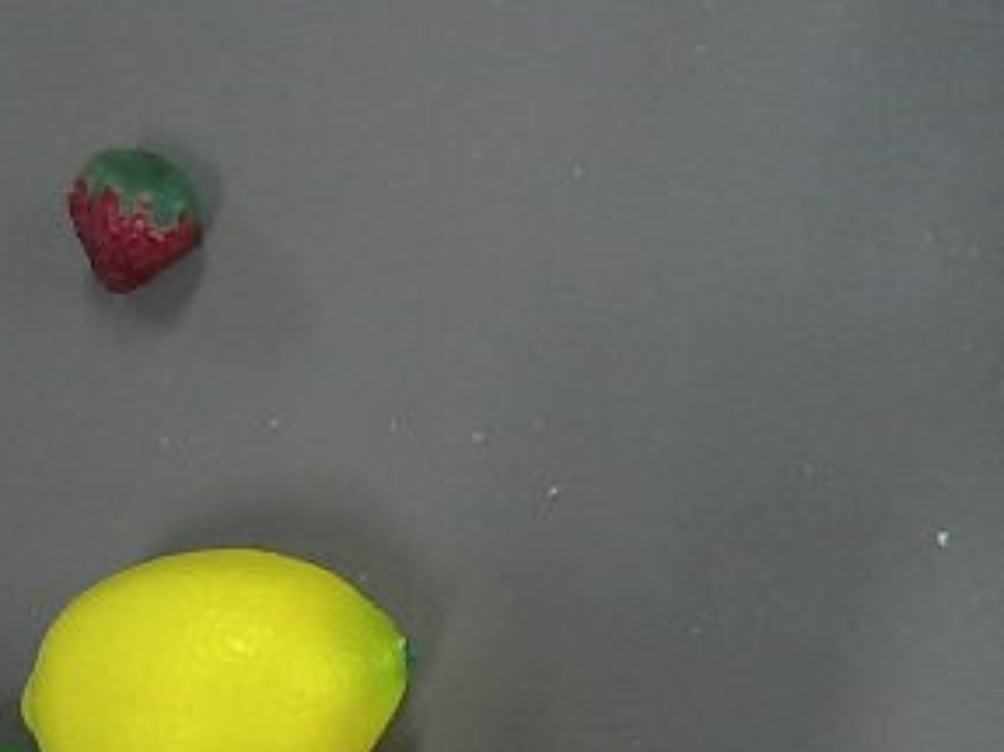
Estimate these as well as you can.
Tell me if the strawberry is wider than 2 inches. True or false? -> False.
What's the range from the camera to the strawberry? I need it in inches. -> ~16.0 inches.
